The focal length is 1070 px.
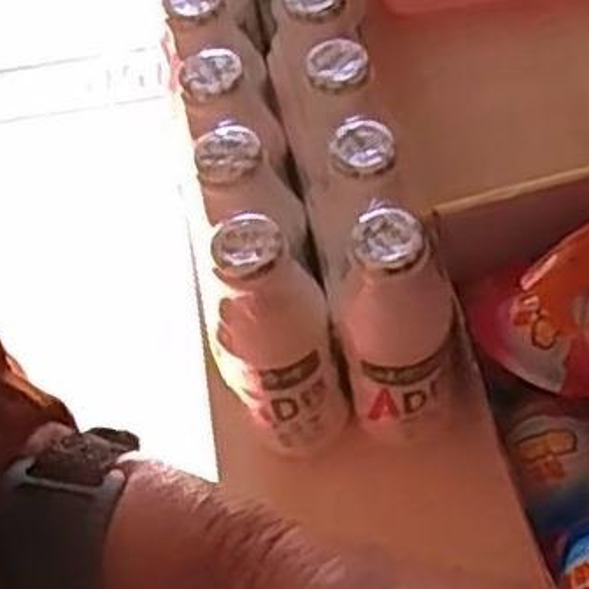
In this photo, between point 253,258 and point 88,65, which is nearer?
point 253,258

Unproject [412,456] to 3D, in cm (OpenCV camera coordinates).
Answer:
(5.9, 8.0, 53.8)

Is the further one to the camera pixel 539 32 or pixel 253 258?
pixel 539 32

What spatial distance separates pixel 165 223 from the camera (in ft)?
6.32

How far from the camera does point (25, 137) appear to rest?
1853 mm

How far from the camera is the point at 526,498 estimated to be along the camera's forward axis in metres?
0.48

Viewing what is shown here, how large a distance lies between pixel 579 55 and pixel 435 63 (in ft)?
0.30

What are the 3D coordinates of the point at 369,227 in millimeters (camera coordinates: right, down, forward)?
(31, -28, 436)

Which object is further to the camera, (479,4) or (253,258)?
(479,4)

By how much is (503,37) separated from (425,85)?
58 millimetres

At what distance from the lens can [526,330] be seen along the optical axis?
47.2 cm

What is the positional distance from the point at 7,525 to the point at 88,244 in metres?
1.65

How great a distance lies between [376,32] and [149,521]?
44.5 cm

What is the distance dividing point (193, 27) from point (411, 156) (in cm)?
22.0

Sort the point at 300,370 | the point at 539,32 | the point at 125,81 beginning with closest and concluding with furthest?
the point at 300,370 → the point at 539,32 → the point at 125,81

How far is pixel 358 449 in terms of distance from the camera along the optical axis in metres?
0.54

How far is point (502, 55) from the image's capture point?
66.4cm

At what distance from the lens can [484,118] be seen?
26.60 inches

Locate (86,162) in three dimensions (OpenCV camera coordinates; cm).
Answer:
(-35.8, -23.0, 188.0)

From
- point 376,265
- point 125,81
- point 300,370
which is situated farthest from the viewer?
point 125,81

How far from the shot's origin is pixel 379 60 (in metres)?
0.69

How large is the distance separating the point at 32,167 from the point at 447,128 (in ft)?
4.31

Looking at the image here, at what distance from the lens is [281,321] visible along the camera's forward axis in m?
0.46
